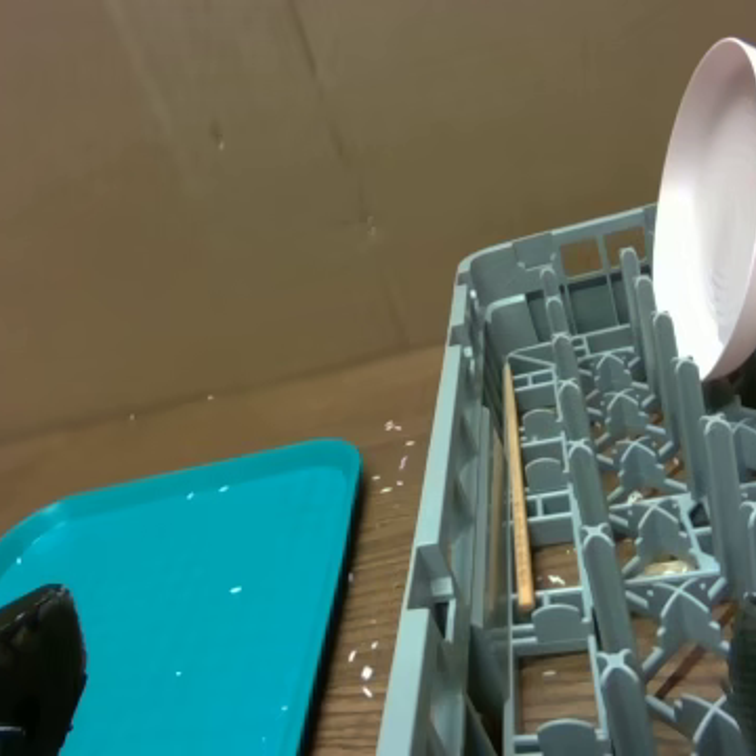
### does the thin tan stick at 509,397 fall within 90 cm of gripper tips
Yep.

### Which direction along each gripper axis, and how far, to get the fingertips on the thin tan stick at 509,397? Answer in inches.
You'd move 2.7 in right, 5.4 in down and 13.7 in forward.

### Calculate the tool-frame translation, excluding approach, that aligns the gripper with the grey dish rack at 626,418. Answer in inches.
Move 5.1 in right and 4.6 in down.

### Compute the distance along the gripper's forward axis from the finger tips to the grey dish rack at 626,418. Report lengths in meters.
Estimated 0.281 m.

